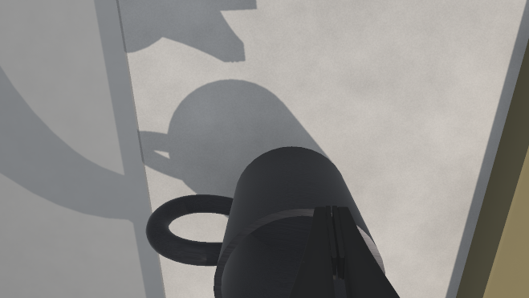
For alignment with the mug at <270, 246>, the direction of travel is left.
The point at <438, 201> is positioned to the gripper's right.
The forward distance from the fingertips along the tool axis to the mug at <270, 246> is 8 centimetres.
